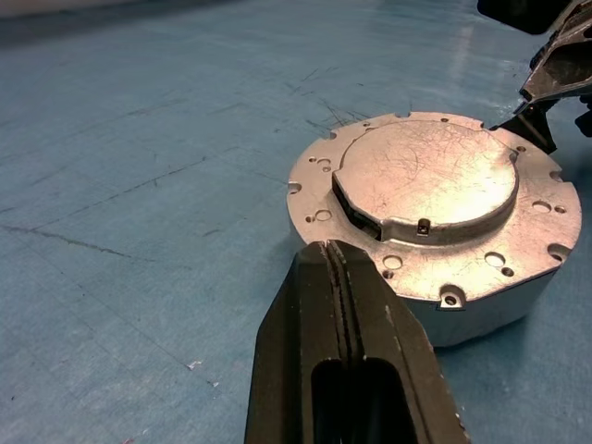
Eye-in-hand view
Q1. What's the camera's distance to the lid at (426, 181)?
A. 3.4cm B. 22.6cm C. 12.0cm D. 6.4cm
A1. C.

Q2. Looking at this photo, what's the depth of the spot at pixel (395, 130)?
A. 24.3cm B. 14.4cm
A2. B.

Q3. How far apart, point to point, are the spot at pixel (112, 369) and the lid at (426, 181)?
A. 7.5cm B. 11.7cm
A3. B.

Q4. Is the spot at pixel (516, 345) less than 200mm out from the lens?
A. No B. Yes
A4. B.

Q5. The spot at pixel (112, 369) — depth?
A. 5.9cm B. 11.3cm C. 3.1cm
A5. B.

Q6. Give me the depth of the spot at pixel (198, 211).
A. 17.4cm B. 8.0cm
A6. A.

